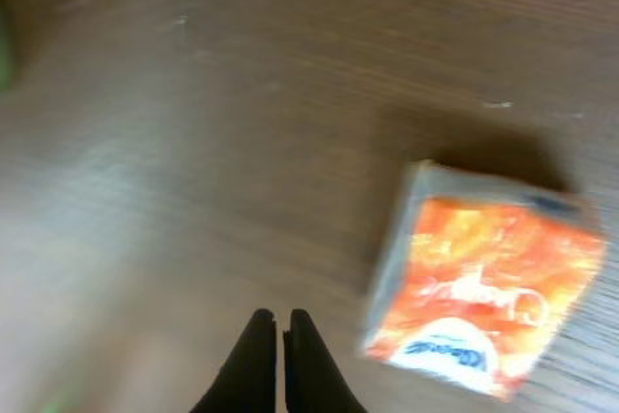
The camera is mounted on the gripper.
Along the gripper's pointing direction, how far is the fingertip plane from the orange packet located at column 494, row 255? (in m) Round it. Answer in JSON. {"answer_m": 0.03}
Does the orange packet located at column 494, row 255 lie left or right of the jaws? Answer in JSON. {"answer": "right"}
